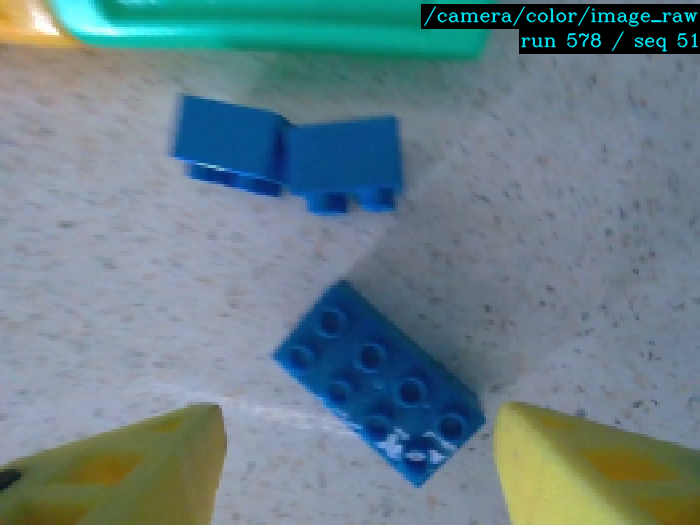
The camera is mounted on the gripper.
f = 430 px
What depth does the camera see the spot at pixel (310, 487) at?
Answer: about 16.2 cm
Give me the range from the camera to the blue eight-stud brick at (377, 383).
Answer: about 13.4 cm
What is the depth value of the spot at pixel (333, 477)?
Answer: about 16.0 cm
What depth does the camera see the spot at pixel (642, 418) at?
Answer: about 14.1 cm
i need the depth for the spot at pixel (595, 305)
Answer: about 14.0 cm
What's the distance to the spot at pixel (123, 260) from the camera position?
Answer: about 16.6 cm
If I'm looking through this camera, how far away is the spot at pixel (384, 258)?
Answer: about 15.0 cm
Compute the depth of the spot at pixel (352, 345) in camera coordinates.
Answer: about 13.5 cm
